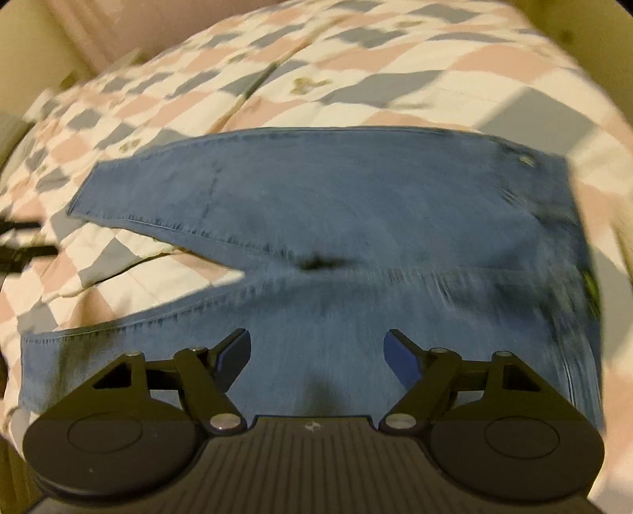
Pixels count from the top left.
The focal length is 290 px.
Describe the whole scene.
A pair of blue jeans is laid out on a bed with a patterned cover in white, peach and grey. A dark gripper with two fingers reaches in from the bottom edge, and part of another dark object shows at the left edge.
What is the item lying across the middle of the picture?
It is a pair of blue denim jeans.
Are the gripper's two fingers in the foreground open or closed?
The gripper's two fingers are open, with a wide gap between them.
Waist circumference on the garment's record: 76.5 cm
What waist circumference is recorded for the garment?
76.5 cm
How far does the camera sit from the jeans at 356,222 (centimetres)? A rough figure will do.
31
